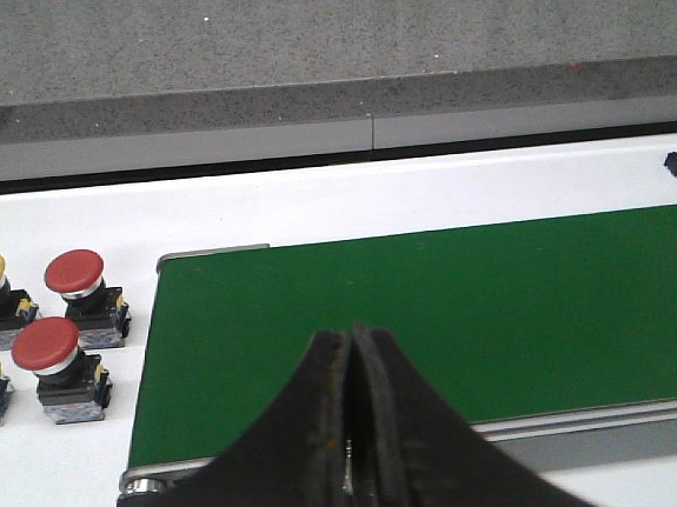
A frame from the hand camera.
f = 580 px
Point (573, 314) lies at roughly 357 millimeters from the camera.
Point (367, 31) lies at roughly 587 millimeters from the camera.
The distance from point (402, 321) to point (553, 238) is 131 millimeters.
